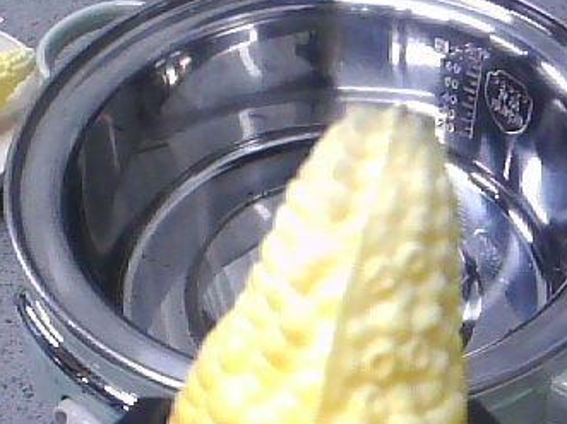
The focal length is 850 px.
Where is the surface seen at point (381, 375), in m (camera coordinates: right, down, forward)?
(0.011, 0.018, 0.091)

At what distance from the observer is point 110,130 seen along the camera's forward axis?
14.12 inches

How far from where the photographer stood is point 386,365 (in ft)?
0.302

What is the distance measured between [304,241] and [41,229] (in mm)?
215

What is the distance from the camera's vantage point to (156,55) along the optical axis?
1.248ft

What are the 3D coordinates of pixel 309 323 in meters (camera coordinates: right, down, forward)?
(0.003, 0.012, 0.093)

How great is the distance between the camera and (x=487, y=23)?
0.372 metres

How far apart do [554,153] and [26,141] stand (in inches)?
8.19

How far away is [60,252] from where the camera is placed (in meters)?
0.287

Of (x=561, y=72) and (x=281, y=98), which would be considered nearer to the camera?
(x=561, y=72)

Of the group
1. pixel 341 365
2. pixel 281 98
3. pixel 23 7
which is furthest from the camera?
pixel 23 7

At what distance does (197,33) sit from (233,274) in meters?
0.114

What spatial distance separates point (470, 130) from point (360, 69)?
0.061 meters

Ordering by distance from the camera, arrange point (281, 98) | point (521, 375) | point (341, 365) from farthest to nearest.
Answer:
point (281, 98) → point (521, 375) → point (341, 365)

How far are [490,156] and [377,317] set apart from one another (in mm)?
310

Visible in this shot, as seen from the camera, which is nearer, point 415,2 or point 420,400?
point 420,400

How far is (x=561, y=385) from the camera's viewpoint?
0.265 m

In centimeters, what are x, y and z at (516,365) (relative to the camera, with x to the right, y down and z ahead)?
(7.1, 4.7, 25.5)

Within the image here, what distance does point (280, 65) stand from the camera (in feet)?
1.353

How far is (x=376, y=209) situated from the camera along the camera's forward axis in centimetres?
9.4

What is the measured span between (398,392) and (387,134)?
0.029 metres

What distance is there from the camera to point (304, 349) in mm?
92
